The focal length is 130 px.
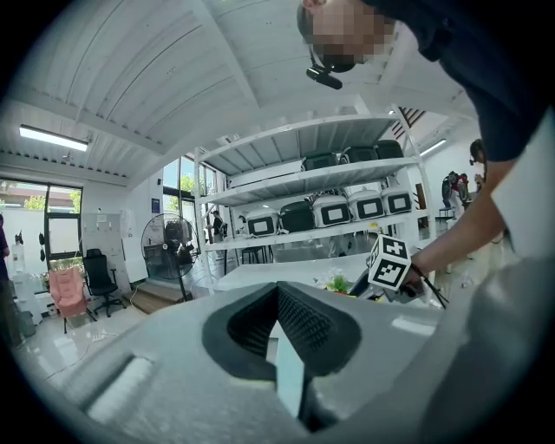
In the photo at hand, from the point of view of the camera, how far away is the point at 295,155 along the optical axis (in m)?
1.393

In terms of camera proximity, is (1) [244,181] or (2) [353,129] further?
(1) [244,181]

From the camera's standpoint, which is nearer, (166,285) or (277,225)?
(277,225)

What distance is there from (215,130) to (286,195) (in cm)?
150.2

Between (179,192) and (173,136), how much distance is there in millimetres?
3301

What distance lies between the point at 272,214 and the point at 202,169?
6.153 metres

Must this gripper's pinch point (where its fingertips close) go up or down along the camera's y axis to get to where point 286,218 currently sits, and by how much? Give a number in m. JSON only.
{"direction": "up", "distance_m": 0.061}

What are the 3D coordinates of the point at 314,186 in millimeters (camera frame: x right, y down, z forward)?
(384, -332, 1257)

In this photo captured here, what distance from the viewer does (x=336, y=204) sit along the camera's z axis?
1002 millimetres

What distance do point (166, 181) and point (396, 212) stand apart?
5.780 m

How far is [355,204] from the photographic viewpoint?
3.082 feet

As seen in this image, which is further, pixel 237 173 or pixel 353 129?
pixel 237 173

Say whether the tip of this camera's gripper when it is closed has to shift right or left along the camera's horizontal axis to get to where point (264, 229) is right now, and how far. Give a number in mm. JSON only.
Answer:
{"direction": "left", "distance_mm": 110}

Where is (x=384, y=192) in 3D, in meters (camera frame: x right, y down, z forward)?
(0.905, -0.225, 0.893)

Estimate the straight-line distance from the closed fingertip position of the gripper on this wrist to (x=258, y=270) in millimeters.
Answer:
1370

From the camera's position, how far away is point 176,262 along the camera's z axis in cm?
137.9

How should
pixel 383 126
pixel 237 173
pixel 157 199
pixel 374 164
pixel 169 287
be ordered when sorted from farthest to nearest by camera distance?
pixel 157 199 > pixel 169 287 > pixel 237 173 > pixel 383 126 > pixel 374 164

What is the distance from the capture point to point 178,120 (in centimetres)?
140.2

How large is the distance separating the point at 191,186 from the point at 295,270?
568.3 centimetres

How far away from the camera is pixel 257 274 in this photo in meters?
1.241

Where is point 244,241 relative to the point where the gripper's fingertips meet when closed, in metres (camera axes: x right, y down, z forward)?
(-0.245, 0.118, 0.859)

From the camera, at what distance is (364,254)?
1275 millimetres

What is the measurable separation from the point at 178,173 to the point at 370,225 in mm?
5921

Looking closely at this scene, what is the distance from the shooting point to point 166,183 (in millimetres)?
3729

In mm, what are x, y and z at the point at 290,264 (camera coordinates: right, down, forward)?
(159, 513, 1429)

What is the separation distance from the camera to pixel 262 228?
109.7 centimetres

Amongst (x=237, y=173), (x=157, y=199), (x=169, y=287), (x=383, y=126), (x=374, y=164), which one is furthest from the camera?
(x=157, y=199)
